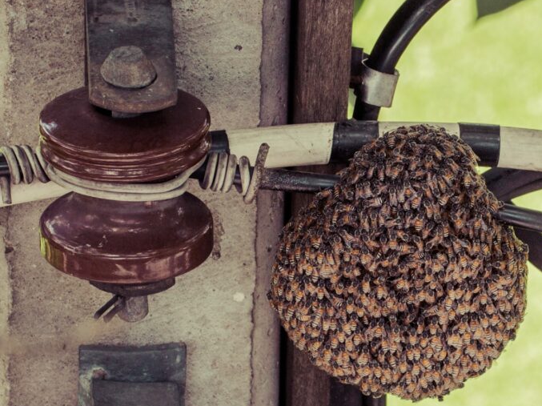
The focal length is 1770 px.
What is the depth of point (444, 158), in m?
0.806
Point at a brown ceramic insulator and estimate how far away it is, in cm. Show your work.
Position in the image: (126, 239)
Opposite edges: (40, 239), (212, 237)
Apparent size = sqrt((212 - 40)**2 + (239 - 237)**2) = 172 px
Physical size ~ 7.6 cm
Distance from the camera = focal length * physical size / apparent size = 1770 * 7.6 / 172 = 78.2 cm
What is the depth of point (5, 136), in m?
0.842
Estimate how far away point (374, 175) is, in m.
0.804
